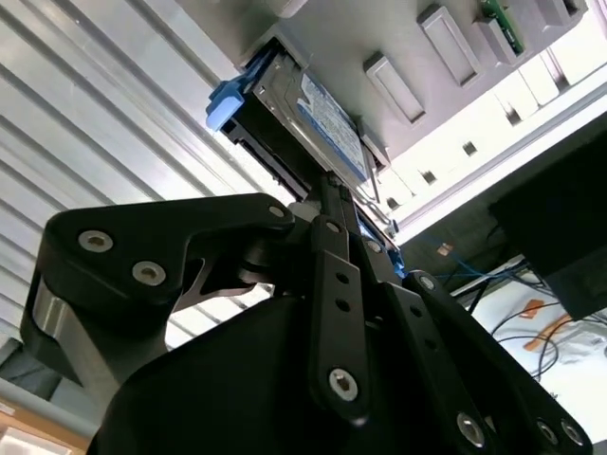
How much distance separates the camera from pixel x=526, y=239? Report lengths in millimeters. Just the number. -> 1103
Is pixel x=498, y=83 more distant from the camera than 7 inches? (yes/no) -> yes
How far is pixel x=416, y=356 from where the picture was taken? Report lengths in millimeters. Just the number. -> 78
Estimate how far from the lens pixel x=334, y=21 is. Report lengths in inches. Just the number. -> 10.2
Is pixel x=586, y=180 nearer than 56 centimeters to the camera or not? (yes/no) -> no
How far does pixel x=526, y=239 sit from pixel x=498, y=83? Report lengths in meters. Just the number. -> 0.979
